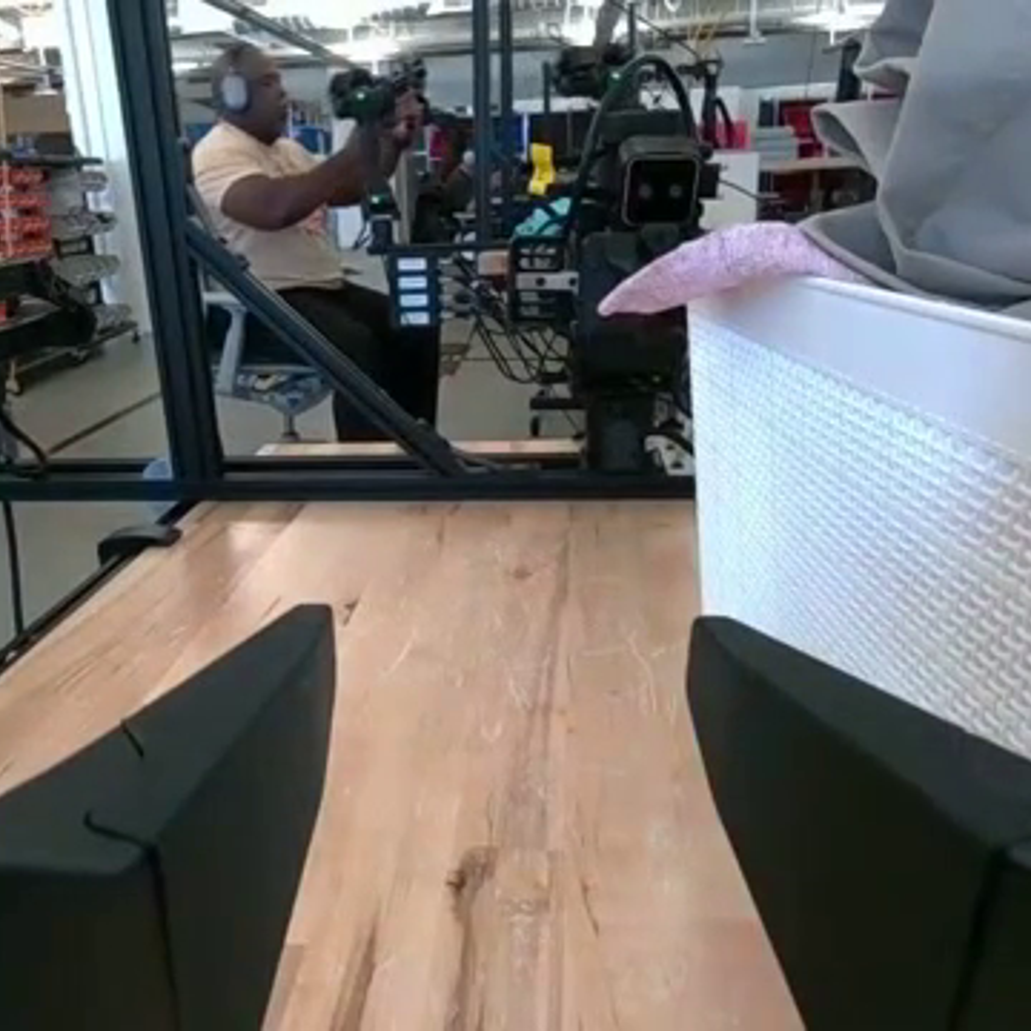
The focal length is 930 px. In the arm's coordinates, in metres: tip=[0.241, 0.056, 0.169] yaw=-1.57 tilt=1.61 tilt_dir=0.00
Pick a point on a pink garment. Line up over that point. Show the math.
Pink garment: at (751, 253)
Spot straight below the gripper: below the image
Gap right in the image ≈ 0.084 m
Gap up in the image ≈ 0.171 m
Image right, in the arm's axes = (cos(yaw), sin(yaw)) = (cos(-1.57), sin(-1.57)) = (0.001, -1.000)
Image up, in the arm's axes = (-sin(yaw), cos(yaw)) = (1.000, 0.001)
Move = gap right × image right + gap up × image up = 0.084 × (0.001, -1.000) + 0.171 × (1.000, 0.001) = (0.171, -0.084) m
New position = tip + move = (0.241, 0.056) + (0.171, -0.084) = (0.412, -0.028) m
Length of the move = √(0.171² + (-0.084)²) = 0.191 m
Lined up already (within 0.02 m)? 0.191 ≥ 0.02, so no
